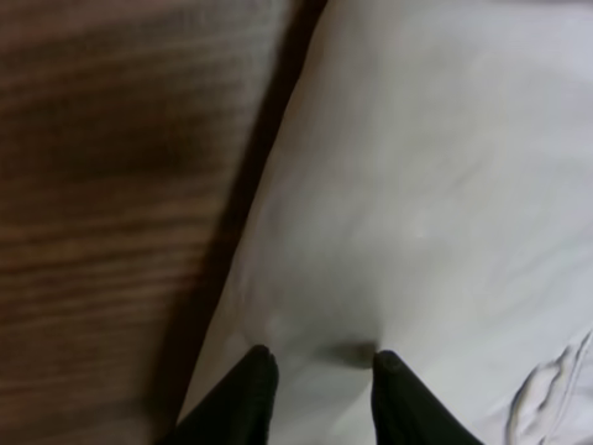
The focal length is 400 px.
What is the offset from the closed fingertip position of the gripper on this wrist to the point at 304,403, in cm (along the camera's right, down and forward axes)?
(-0.2, 4.3, 7.5)

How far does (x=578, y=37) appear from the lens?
15.3 cm

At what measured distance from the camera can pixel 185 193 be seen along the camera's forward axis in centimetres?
14.4

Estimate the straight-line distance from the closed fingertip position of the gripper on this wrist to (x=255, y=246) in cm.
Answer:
6.6

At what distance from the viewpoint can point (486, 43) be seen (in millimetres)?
147

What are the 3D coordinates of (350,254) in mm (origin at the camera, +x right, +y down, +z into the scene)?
(22, 13, 160)

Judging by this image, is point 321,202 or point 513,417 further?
point 513,417

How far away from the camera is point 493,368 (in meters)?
0.187

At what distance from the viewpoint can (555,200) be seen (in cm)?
17.2

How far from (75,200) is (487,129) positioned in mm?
155

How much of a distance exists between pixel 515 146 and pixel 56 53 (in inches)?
6.68

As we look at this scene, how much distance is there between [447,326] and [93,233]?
149mm

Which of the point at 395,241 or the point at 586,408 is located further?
the point at 586,408

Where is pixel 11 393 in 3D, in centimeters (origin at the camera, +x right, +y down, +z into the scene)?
(-10.3, 6.2, 15.1)

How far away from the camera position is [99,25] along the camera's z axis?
4.98 inches

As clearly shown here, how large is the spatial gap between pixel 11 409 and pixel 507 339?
20.7cm

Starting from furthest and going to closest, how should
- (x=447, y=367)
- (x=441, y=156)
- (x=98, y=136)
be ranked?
1. (x=447, y=367)
2. (x=441, y=156)
3. (x=98, y=136)

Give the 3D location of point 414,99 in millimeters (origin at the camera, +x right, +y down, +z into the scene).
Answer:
(45, -47, 149)

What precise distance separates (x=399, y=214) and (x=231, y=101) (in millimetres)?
77

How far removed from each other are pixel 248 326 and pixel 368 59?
110 millimetres

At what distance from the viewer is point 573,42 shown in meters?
0.153

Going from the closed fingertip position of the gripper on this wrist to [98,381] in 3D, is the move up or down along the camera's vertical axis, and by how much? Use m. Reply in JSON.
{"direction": "down", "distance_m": 0.026}

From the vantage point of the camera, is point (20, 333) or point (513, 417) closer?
point (20, 333)

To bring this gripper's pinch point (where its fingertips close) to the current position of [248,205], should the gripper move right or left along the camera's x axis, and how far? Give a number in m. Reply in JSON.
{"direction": "left", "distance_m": 0.023}

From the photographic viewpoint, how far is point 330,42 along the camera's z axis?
13.9 centimetres

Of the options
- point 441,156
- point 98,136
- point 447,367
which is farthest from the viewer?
point 447,367

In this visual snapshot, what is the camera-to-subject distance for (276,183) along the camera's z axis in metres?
0.148
